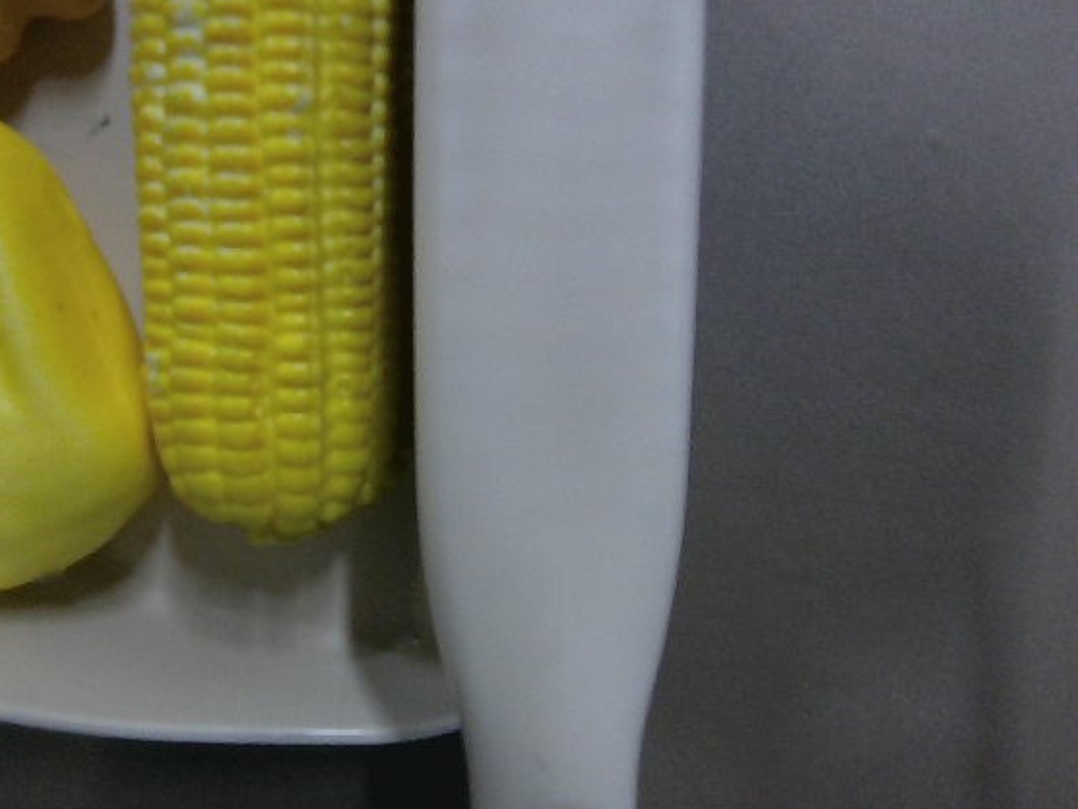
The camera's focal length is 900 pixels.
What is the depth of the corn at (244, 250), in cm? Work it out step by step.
Real size: about 4.2 cm
Edges: (142, 251), (392, 249)
Size in the image = sqrt((392 - 142)^2 + (251 - 249)^2) = 250 px
Distance from the camera = focal length * real size / size in the image = 900 * 4.2 / 250 = 15.1 cm
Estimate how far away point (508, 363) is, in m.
0.12
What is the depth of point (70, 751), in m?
0.22
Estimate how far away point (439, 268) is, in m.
0.12
